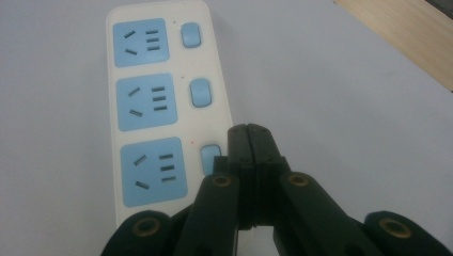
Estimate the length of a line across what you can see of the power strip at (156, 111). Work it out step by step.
Physical span: about 6.9 cm
Edges: (110, 114), (227, 108)
Span in the image = sqrt((227 - 110)^2 + (114 - 108)^2) = 117 px
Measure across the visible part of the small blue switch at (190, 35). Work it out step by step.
Physical span: about 1.1 cm
Edges: (182, 35), (199, 35)
Span in the image = 199 - 182 = 17 px
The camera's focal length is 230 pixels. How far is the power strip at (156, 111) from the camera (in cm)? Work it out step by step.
Distance = focal length * physical span / span in the image = 230 * 6.9 / 117 = 13.6 cm
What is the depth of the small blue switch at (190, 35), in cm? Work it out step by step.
Distance = focal length * physical span / span in the image = 230 * 1.1 / 17 = 14.9 cm
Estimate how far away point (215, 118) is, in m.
0.138
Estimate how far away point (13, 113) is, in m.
0.163
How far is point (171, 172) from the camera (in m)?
0.128
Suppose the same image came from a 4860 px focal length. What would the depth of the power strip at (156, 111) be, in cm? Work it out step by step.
Distance = focal length * physical span / span in the image = 4860 * 6.9 / 117 = 286.6 cm
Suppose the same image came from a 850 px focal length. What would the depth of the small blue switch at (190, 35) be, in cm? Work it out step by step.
Distance = focal length * physical span / span in the image = 850 * 1.1 / 17 = 55.0 cm
